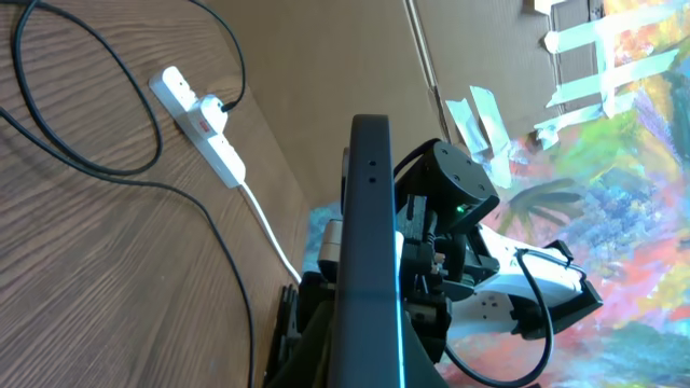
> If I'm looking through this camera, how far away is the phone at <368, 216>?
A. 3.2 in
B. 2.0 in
A.
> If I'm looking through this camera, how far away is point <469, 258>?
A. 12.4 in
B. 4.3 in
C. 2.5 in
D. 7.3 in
A.
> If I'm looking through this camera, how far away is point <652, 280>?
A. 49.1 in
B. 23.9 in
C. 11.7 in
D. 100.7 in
A.
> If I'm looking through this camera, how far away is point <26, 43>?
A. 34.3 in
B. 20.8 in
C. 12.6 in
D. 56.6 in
C.
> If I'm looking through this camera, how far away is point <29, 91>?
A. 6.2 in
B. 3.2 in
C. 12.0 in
C.
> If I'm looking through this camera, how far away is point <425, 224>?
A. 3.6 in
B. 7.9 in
B.
